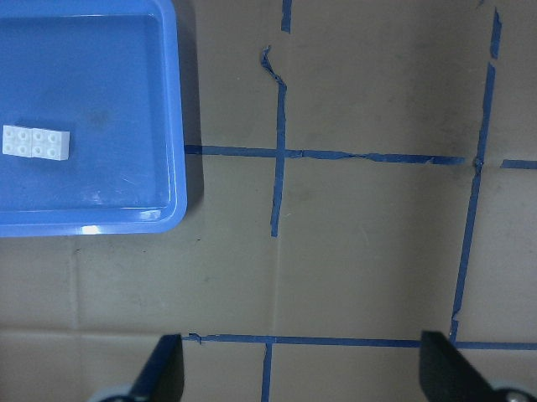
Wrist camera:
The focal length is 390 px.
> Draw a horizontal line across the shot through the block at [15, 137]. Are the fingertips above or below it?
The fingertips appear below the block at [15, 137] in the shot.
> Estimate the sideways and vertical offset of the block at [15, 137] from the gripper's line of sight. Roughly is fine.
Move 292 millimetres left and 97 millimetres up to align with the block at [15, 137].
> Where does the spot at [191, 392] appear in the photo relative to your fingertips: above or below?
In the photo, the spot at [191, 392] is below the fingertips.
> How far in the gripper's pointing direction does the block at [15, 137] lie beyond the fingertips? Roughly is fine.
Looks like 277 millimetres.
